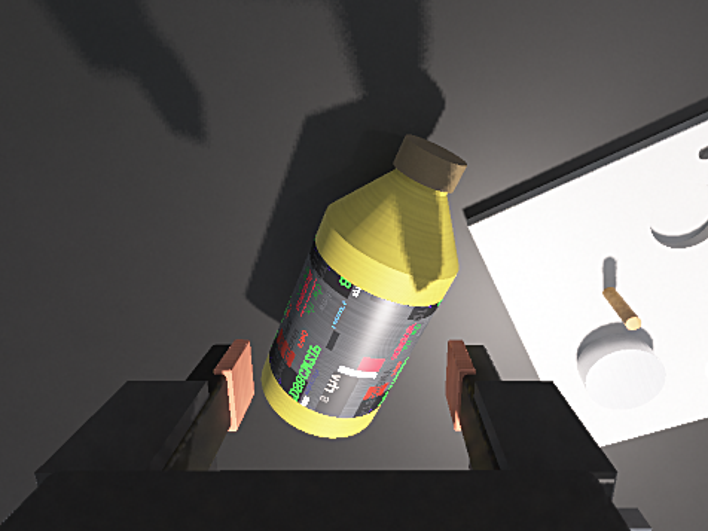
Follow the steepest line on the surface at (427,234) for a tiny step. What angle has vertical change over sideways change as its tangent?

44 degrees

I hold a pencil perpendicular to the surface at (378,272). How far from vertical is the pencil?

4 degrees

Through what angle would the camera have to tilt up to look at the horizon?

63 degrees

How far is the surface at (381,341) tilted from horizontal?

21 degrees

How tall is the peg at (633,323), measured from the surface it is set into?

0.031 metres

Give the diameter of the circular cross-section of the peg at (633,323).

0.007 metres

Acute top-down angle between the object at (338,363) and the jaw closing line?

67 degrees

